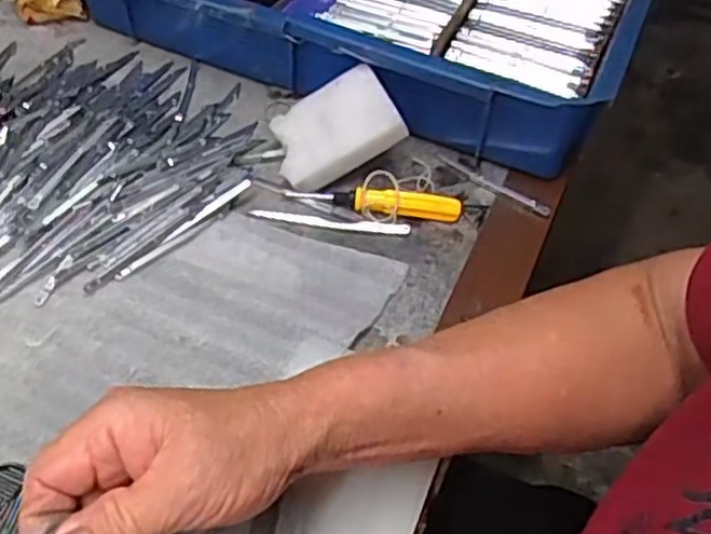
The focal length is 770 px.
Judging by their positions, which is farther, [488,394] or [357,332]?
[357,332]

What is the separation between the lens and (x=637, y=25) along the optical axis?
1.712 ft

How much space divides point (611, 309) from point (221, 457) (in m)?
0.181

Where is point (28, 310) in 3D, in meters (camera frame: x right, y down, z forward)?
(-0.190, 0.024, 0.440)

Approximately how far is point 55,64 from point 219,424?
40.3cm

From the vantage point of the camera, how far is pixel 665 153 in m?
1.420

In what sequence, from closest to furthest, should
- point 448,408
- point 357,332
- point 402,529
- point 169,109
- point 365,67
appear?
1. point 448,408
2. point 402,529
3. point 357,332
4. point 365,67
5. point 169,109

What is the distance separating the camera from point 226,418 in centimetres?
29.5

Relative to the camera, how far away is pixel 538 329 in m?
0.350

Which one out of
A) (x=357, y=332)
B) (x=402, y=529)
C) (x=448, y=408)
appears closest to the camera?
(x=448, y=408)

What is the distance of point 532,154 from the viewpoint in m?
0.547

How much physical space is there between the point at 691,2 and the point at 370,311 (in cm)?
145.8

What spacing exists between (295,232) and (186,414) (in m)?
0.224

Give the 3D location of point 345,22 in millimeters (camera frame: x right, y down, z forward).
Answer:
(-8, -187, 571)

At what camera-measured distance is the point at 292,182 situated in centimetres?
50.4

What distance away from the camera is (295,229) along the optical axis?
49.9 cm

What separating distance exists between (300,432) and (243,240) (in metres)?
0.206

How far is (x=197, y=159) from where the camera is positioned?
0.511 metres

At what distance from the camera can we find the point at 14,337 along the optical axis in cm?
42.9

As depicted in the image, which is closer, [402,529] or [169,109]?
[402,529]

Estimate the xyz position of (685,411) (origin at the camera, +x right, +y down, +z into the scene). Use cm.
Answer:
(12.0, 5.1, 29.7)

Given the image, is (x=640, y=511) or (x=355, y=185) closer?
(x=640, y=511)

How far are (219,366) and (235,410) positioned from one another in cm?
13.0
